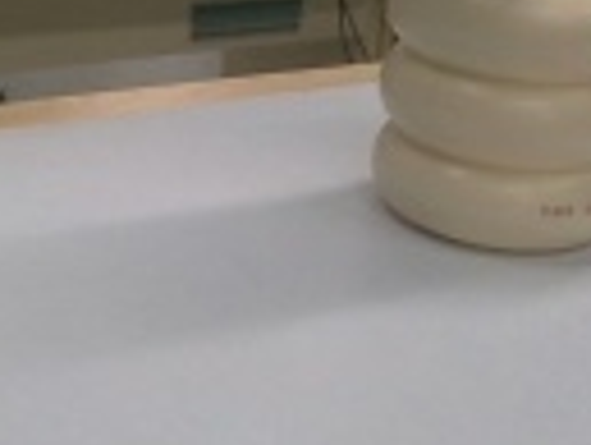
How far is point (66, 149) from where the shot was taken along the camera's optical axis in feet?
1.470

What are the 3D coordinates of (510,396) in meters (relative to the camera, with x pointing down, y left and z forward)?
(0.050, -0.061, 0.294)

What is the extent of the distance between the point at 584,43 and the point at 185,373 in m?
0.172

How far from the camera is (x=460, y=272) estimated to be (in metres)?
0.362

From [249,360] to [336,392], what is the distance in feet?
0.094

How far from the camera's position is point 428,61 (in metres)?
0.364

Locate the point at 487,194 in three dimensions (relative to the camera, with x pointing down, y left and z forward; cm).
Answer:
(-1.0, -6.8, 36.6)

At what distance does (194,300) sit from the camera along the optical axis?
32.9 centimetres

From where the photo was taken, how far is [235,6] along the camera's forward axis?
1.691 metres

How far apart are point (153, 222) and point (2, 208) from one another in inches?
2.40

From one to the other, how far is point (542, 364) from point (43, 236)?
0.182 m

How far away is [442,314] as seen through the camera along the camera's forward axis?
0.334 meters

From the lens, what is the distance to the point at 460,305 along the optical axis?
1.119 ft

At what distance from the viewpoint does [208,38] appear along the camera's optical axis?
1694 millimetres

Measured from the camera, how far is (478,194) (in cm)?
36.7

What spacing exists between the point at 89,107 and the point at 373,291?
270mm

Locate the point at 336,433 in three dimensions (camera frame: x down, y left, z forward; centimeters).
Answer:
(5.7, -1.0, 26.9)

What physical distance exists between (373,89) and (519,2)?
22.1 centimetres
